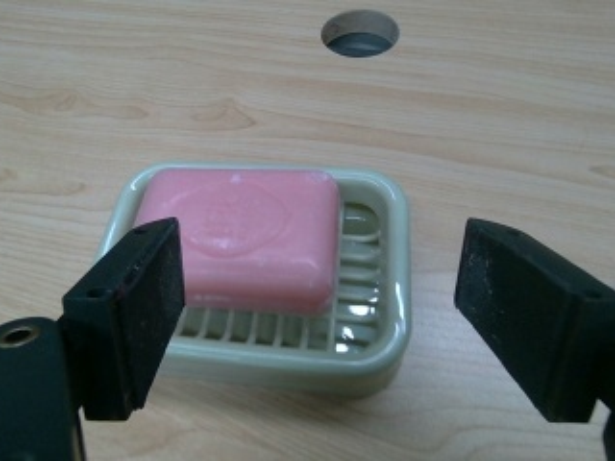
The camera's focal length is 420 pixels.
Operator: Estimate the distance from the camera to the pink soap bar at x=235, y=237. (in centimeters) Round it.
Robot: around 15cm
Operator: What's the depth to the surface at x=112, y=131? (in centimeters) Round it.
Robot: around 24cm
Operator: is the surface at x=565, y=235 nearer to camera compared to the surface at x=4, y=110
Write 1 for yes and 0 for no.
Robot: 1
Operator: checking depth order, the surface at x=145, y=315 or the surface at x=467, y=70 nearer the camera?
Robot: the surface at x=145, y=315
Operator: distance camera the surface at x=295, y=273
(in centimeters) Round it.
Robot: around 14cm
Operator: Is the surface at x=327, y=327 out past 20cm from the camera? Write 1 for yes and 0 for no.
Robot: 0
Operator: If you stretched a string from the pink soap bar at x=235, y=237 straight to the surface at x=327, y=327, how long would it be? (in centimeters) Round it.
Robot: around 5cm
